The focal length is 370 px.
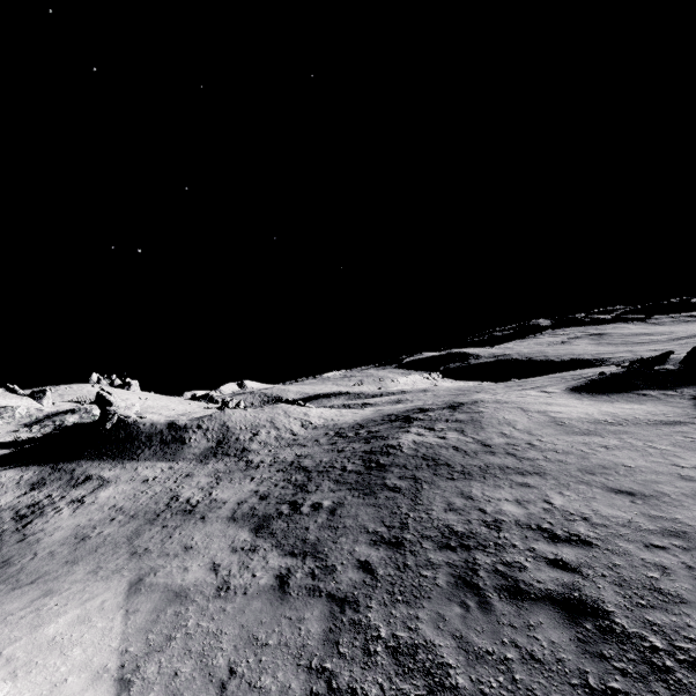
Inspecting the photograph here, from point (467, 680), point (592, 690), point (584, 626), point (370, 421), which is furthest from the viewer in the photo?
point (370, 421)

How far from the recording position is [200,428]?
103ft

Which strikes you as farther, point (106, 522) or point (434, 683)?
point (106, 522)

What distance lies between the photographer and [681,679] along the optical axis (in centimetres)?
464

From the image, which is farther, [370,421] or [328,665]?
[370,421]

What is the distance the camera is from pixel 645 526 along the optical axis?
8.03 meters

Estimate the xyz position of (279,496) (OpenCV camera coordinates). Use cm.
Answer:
(-270, 594, 1447)

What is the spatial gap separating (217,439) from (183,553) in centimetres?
1931

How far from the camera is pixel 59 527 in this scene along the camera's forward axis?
16.4m

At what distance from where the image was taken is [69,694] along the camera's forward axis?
6.14m

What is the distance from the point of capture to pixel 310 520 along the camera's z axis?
1145 centimetres

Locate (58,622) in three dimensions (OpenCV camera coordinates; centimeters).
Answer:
(-623, 596, 794)

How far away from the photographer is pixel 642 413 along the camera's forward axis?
59.3 feet

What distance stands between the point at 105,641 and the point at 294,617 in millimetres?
3875

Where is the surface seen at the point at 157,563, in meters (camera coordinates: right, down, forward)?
(-5.37, 6.16, 10.41)

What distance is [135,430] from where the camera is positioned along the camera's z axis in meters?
32.4

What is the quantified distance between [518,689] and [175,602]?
723 cm

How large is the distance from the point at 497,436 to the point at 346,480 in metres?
7.13

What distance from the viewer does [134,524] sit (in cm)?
1493

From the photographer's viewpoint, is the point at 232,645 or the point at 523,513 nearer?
the point at 232,645

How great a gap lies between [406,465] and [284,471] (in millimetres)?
6992

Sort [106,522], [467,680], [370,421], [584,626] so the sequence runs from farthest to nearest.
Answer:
[370,421] > [106,522] > [584,626] > [467,680]

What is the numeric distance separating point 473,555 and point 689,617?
3562 millimetres
